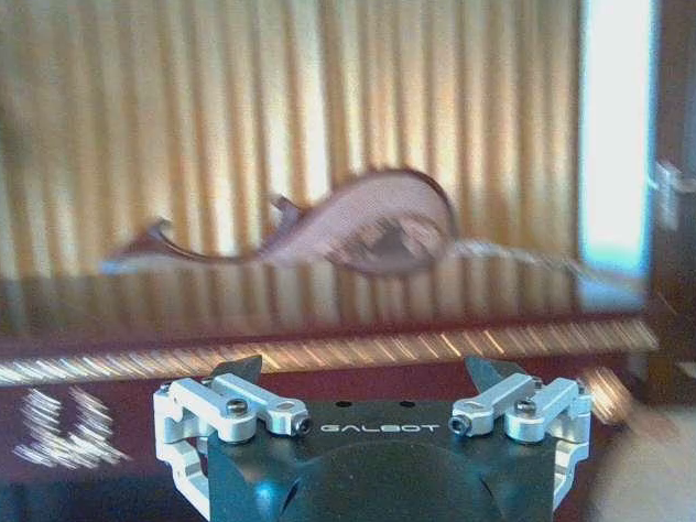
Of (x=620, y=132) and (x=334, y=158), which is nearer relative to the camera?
(x=620, y=132)

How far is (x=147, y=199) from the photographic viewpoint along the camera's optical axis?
2.441m

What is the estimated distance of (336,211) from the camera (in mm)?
1973

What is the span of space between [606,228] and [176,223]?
224.2 cm

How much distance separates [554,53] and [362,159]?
128.8 centimetres

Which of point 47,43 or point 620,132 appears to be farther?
point 47,43

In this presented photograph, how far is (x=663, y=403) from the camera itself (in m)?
1.793

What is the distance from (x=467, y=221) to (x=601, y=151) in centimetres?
79.7

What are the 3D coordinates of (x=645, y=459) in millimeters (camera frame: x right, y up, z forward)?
(1023, -684, 1470)

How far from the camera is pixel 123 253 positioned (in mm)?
1939

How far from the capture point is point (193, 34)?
2352 mm

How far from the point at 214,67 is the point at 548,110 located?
1.959m

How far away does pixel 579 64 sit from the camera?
250.1 centimetres

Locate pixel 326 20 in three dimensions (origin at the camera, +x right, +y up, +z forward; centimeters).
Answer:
(-12.1, 135.1, 240.4)

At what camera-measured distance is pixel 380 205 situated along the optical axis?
6.384 ft

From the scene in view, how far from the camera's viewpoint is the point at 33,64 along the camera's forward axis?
90.78 inches

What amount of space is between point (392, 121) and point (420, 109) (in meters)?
0.176

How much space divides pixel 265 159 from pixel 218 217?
43.3 cm

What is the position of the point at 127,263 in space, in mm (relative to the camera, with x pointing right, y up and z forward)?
(-976, -12, 1885)

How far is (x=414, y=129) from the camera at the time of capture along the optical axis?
8.283 ft

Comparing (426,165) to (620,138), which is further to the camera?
(426,165)
